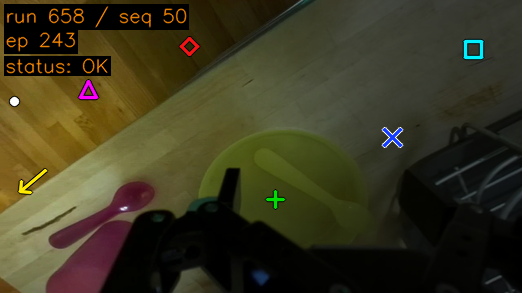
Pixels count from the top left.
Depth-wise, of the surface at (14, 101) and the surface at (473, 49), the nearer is the surface at (473, 49).
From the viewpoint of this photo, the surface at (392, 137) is 318 mm away.
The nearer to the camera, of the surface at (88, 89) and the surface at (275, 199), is the surface at (275, 199).
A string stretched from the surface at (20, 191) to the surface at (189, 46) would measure 1010 mm.
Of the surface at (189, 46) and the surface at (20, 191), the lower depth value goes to the surface at (189, 46).
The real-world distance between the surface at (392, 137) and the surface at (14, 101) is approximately 1419 mm.
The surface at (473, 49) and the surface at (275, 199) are 248 mm apart.
